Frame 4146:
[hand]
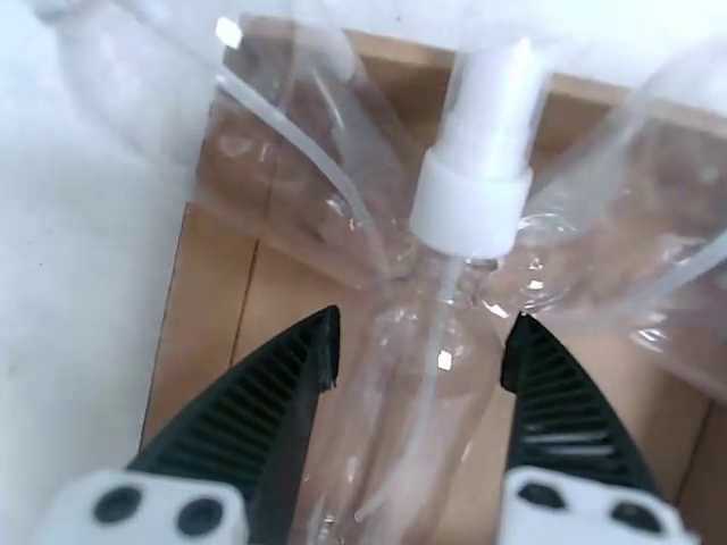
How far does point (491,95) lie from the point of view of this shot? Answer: 10.1 cm
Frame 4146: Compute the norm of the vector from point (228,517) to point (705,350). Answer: 15.4 cm
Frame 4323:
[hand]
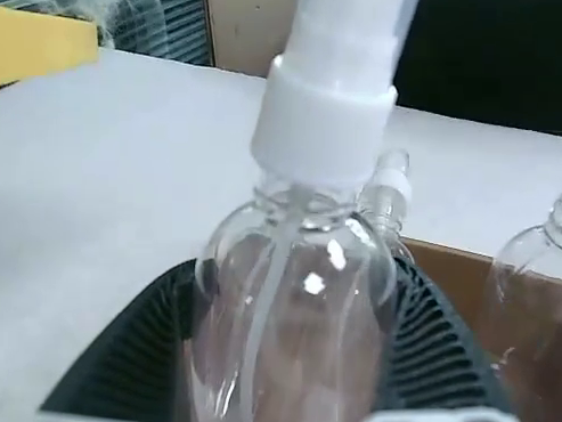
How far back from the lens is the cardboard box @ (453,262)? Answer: 22.9 cm
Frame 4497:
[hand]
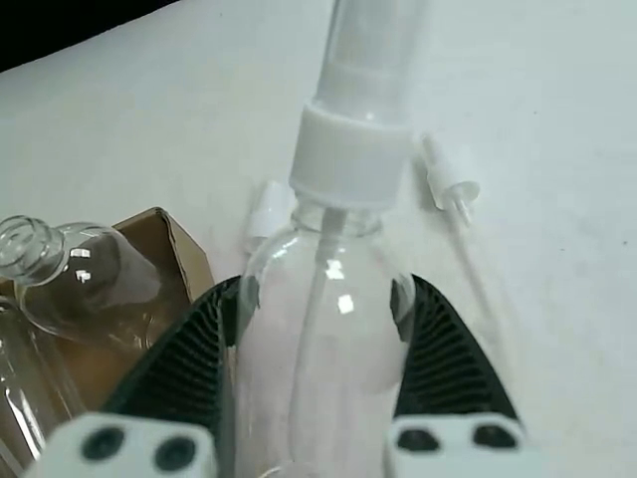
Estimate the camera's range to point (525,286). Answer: 22.0 cm
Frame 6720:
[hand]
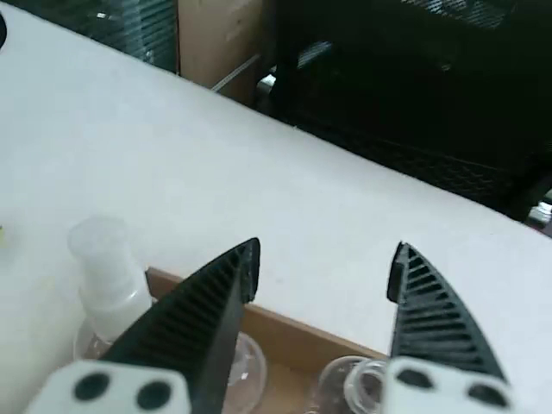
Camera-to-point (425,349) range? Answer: 8.5 cm
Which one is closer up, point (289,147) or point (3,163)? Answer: point (3,163)
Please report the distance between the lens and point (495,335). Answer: 30.1 cm
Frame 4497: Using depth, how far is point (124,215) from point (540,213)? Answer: 24.8 cm
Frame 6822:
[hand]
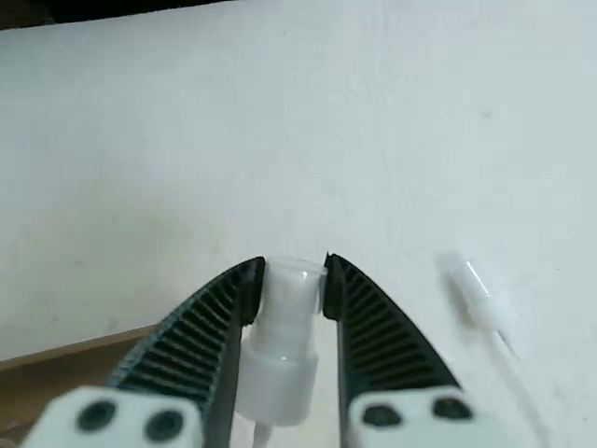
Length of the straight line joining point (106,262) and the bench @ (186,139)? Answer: 10.1 cm
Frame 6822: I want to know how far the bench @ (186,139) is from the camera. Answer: 30.3 cm
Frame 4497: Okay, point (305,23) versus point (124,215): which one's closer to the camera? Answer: point (124,215)
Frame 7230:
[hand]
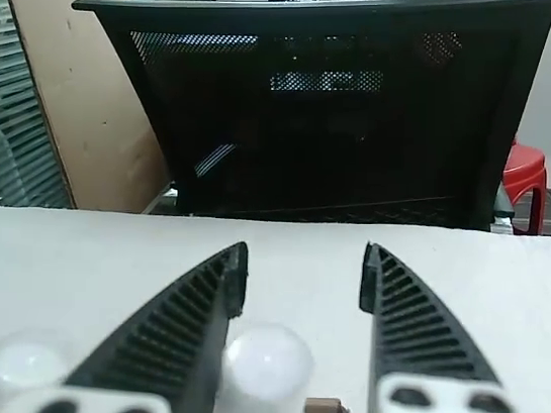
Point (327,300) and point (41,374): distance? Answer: 19.7 cm
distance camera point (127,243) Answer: 43.4 cm
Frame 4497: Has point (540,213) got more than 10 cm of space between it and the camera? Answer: yes
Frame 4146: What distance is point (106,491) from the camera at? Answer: 7.5 cm
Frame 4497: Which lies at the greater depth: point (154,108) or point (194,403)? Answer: point (154,108)
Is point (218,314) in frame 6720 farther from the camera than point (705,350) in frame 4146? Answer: no
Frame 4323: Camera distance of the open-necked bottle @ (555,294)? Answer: 16.1 cm
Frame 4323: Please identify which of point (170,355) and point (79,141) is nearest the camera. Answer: point (170,355)
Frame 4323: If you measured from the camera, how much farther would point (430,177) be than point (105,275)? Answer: 7.8 cm
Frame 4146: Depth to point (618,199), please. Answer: 16.0 cm
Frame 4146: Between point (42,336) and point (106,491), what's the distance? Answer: 13.5 cm
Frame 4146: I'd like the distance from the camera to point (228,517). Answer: 7.3 cm
